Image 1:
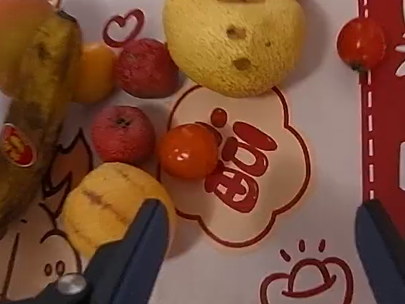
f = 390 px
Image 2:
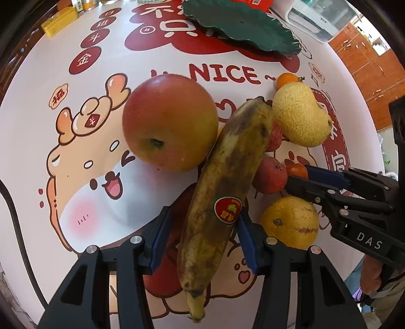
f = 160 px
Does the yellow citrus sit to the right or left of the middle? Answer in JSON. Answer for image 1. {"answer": "left"}
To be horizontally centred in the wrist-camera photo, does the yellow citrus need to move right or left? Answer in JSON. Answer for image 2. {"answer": "left"}
